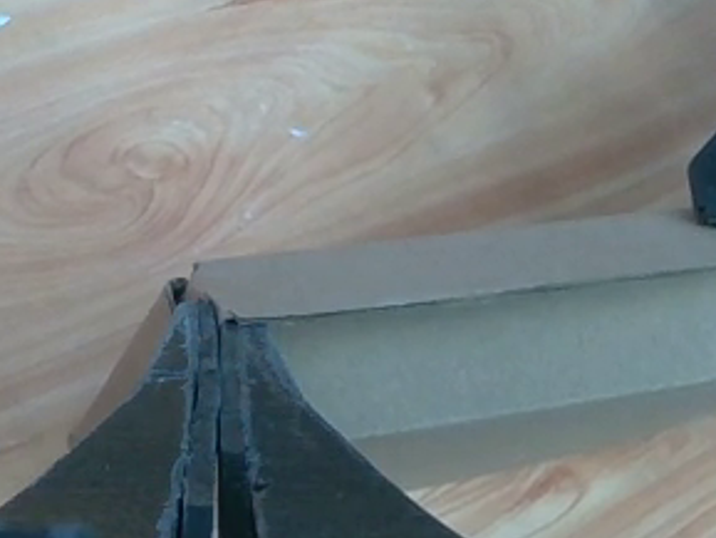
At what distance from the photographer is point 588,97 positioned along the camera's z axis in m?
0.308

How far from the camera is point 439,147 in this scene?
0.926 feet

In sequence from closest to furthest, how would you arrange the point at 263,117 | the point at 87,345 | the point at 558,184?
the point at 87,345, the point at 263,117, the point at 558,184

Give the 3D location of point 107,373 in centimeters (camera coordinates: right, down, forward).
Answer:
(-5.4, 2.2, 22.7)

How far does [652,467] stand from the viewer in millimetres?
275

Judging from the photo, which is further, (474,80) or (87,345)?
(474,80)

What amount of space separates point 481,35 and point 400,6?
0.082 ft

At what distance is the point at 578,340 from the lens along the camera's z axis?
0.542ft

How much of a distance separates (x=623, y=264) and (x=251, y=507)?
100 millimetres

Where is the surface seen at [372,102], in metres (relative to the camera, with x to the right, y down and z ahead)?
(0.003, -0.043, 0.279)

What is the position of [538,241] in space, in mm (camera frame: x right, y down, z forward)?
(27, -4, 169)

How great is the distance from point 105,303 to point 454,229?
9.2cm

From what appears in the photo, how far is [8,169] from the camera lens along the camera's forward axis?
23.3 centimetres

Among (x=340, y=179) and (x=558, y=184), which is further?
(x=558, y=184)

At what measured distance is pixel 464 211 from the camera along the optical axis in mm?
278

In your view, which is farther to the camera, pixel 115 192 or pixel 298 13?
pixel 298 13

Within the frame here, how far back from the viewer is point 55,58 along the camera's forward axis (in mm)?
247

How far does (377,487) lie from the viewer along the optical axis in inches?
3.54

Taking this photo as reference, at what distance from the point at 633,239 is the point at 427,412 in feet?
0.151

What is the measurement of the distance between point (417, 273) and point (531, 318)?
1.9cm

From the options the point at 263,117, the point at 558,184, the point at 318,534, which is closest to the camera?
the point at 318,534

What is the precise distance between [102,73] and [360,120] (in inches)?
2.64

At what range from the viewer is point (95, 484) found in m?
0.086
